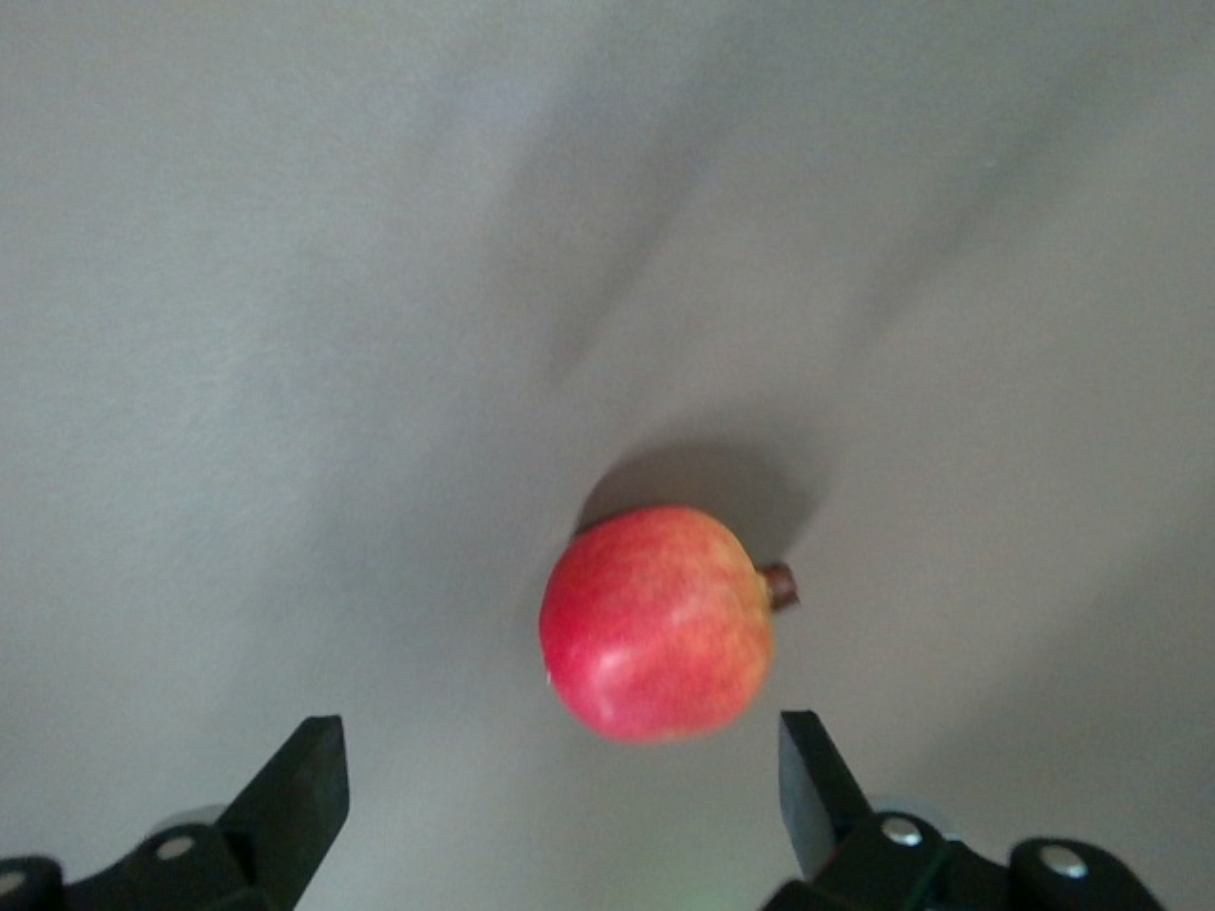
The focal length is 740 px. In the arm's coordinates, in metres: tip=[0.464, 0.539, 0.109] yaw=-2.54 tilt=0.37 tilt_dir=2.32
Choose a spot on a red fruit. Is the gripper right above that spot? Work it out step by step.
Red fruit: at (655, 612)
Where the gripper would land: (560, 486)
Offset right in the picture ≈ 0.027 m
Offset up in the picture ≈ -0.010 m
Picture right, in the arm's axes = (cos(yaw), sin(yaw)) = (cos(-2.54), sin(-2.54)) = (-0.824, -0.566)
Picture up, in the arm's axes = (-sin(yaw), cos(yaw)) = (0.566, -0.824)
Move = offset right × picture right + offset up × picture up = 0.027 × (-0.824, -0.566) + (-0.010) × (0.566, -0.824) = (-0.028, -0.007) m
New position = tip + move = (0.464, 0.539) + (-0.028, -0.007) = (0.436, 0.532) m
Length of the move = √((-0.028)² + (-0.007)²) = 0.029 m
Lined up (within 0.02 m)? 0.029 ≥ 0.02, so no
